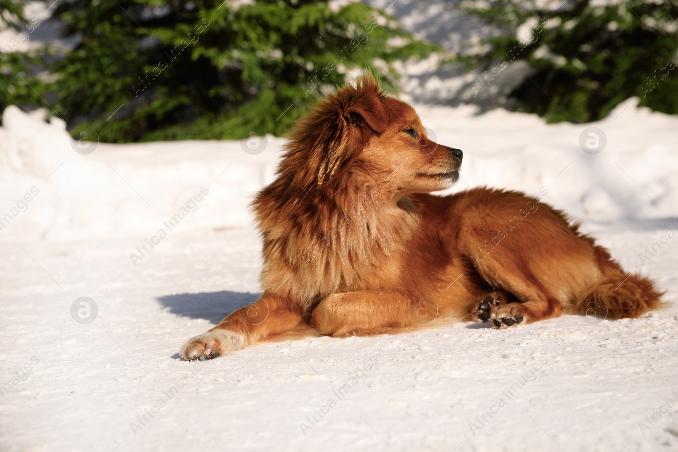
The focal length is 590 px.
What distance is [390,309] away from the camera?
3.69 metres

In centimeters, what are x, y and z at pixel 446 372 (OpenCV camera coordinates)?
(51, 69, 277)

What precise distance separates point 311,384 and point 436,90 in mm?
13512

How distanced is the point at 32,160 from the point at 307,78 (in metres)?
5.94

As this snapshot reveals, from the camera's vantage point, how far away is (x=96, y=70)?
12.6m

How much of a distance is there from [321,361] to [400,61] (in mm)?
11689

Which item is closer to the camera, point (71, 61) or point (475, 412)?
point (475, 412)

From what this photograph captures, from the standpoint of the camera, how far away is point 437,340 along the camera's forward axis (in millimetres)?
3432

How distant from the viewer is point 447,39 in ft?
54.4

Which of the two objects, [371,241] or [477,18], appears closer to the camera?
[371,241]

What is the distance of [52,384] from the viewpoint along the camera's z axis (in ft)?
9.16

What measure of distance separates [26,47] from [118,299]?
11.7 metres

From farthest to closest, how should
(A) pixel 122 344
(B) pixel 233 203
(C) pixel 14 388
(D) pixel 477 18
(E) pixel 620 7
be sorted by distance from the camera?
(D) pixel 477 18, (E) pixel 620 7, (B) pixel 233 203, (A) pixel 122 344, (C) pixel 14 388

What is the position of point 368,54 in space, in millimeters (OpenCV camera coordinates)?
(629, -3615, 12367)

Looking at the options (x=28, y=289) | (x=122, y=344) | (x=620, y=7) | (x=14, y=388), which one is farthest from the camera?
(x=620, y=7)

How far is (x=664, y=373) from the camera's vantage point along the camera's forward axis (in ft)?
8.78

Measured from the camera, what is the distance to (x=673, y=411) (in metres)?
2.24

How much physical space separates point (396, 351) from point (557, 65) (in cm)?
1106

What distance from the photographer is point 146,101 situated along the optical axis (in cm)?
1370

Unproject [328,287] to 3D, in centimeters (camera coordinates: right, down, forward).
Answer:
(-7, 40, 379)

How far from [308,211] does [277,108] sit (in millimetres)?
9208

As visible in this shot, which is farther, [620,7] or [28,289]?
[620,7]

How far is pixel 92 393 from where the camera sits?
2.65 metres
